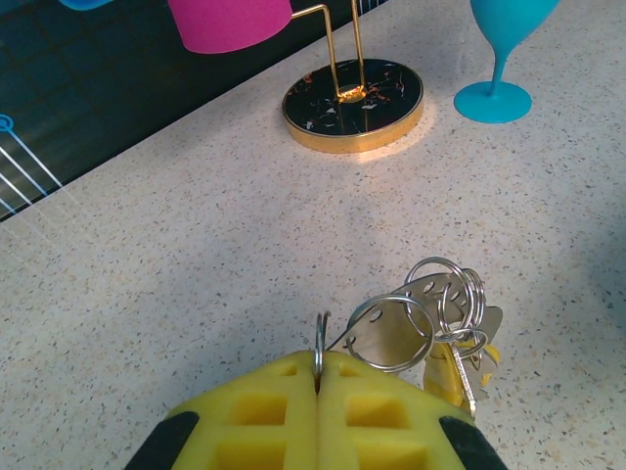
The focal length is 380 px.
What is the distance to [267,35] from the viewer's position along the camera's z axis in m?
0.261

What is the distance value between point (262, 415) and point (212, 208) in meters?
0.317

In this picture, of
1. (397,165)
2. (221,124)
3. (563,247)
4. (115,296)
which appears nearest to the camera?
(563,247)

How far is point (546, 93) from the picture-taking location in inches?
15.46

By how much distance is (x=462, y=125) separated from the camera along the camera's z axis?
1.258 feet

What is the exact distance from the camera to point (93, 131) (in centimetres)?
44.0

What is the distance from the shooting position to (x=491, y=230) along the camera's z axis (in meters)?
0.299

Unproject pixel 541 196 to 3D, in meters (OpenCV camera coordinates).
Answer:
(0.188, -0.031, 0.311)

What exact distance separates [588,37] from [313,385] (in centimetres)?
55.3

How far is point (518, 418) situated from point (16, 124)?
50.8cm

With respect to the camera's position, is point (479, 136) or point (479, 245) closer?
point (479, 245)

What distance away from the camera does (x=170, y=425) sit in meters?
0.061

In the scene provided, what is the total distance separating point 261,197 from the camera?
36.9 centimetres

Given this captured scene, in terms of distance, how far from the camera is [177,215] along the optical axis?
1.227 ft

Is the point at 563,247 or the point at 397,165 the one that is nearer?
the point at 563,247

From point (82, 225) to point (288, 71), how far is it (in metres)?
0.319

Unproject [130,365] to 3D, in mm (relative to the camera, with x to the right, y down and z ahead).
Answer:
(-135, 97, 280)
